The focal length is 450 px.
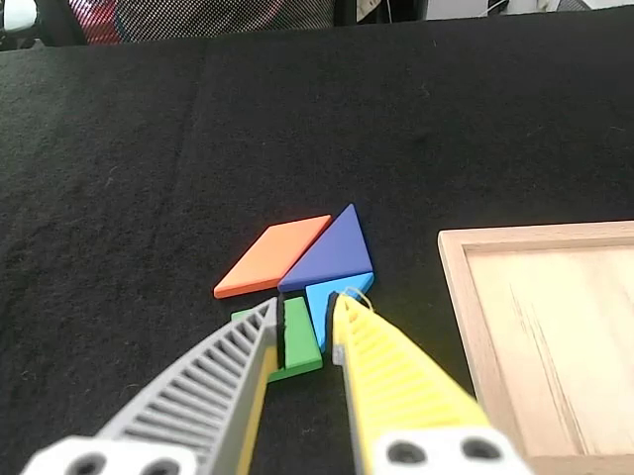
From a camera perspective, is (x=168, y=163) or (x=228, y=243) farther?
(x=168, y=163)

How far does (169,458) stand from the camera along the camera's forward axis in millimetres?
70

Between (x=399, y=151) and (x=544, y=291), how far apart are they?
119 mm

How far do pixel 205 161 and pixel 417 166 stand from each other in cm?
13.3

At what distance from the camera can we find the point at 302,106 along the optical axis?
0.322 meters

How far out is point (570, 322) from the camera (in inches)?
8.01

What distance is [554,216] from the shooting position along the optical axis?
0.245 meters

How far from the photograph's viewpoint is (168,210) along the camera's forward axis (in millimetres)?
261

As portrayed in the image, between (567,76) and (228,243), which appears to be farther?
(567,76)

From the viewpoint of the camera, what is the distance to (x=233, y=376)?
99 millimetres

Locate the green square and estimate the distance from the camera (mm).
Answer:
(294,341), 194 mm

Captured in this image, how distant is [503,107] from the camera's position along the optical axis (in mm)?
309

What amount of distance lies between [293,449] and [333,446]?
0.016m

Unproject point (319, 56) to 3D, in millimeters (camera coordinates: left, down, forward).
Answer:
(-11, -141, 364)

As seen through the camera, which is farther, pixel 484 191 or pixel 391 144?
pixel 391 144

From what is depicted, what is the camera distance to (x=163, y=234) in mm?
250

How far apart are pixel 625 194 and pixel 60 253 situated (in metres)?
0.314

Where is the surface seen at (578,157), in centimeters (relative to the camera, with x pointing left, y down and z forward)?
(-16.4, -4.5, 27.3)
